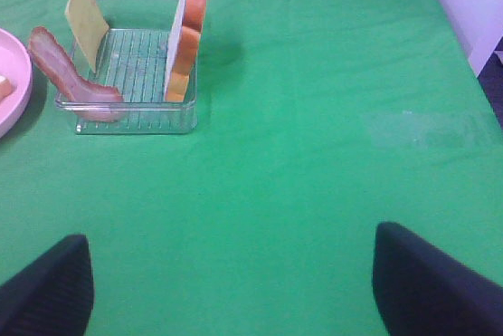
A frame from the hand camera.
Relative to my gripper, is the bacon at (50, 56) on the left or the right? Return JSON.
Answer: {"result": "left"}
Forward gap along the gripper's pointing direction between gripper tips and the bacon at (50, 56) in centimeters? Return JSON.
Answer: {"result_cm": 32.9}
